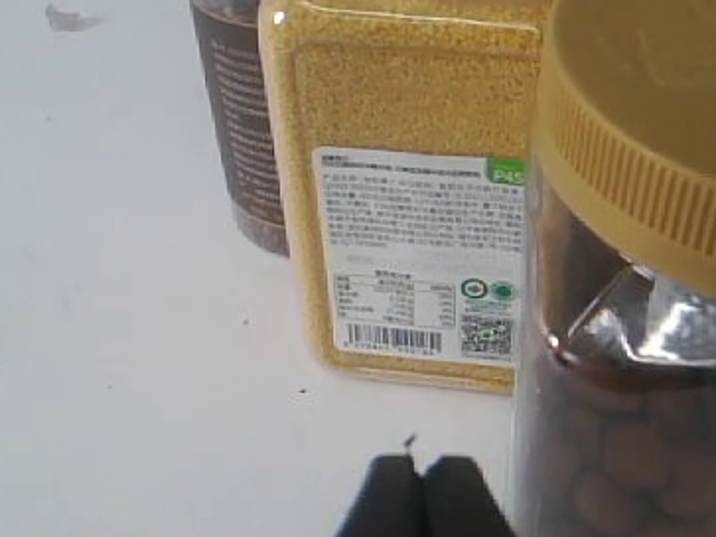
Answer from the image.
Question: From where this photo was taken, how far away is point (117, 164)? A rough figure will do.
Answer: Approx. 16 inches.

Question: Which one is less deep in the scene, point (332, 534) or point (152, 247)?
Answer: Point (332, 534).

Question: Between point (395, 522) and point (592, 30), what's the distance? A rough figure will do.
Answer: Approx. 4 inches.

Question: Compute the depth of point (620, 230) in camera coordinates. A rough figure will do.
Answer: Approx. 5 inches.

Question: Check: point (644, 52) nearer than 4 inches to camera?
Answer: No.

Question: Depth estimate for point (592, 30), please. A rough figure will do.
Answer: Approx. 6 inches.

